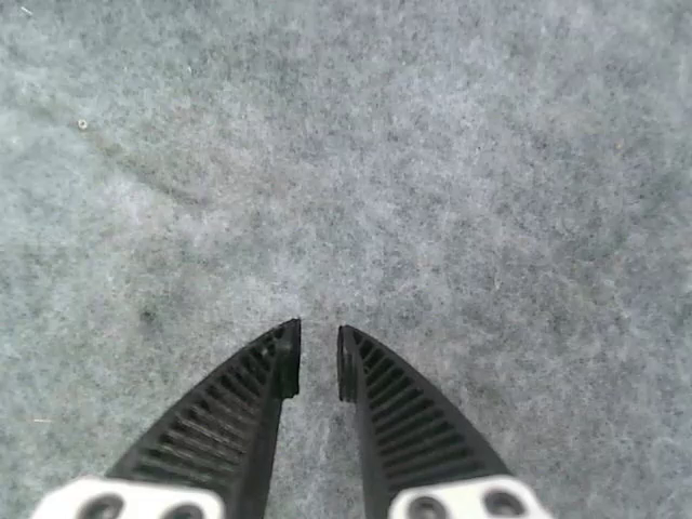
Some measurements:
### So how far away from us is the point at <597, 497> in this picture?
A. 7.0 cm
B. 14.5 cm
B

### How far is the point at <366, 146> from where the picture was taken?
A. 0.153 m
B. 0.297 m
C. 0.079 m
A

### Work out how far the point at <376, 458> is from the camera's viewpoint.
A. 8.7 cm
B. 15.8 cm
A

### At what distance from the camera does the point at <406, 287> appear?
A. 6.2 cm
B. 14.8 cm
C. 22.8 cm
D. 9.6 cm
B

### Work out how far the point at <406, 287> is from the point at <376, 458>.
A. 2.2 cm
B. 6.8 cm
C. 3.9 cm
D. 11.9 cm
B

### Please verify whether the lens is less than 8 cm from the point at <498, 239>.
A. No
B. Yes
A

